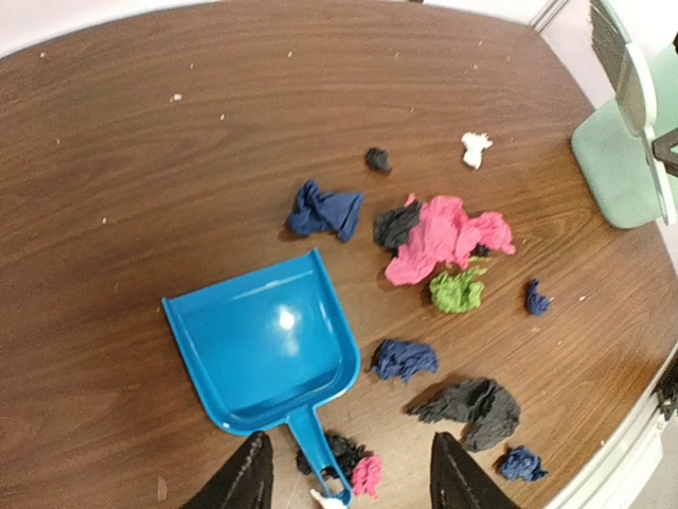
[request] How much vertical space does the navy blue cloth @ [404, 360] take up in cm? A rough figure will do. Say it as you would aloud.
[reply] two centimetres
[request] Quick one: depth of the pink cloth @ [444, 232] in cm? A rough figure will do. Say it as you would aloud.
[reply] twenty-nine centimetres
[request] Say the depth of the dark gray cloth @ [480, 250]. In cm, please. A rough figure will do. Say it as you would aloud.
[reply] thirty-three centimetres
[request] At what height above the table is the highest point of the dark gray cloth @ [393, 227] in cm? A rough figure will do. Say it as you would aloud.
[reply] three centimetres
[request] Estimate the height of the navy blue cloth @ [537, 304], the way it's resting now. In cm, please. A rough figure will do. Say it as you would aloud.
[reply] two centimetres
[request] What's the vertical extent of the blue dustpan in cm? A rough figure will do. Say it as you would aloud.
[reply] two centimetres
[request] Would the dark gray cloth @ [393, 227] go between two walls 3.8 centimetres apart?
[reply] yes
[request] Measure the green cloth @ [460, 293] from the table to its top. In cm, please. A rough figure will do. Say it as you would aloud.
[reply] two centimetres
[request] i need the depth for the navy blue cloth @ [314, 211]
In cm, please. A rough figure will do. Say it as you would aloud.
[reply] twenty-nine centimetres
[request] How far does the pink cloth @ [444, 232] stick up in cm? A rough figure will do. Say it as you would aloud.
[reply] four centimetres
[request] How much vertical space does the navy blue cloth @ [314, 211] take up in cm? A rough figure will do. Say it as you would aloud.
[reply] three centimetres
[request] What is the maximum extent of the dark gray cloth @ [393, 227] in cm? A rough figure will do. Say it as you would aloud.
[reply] four centimetres
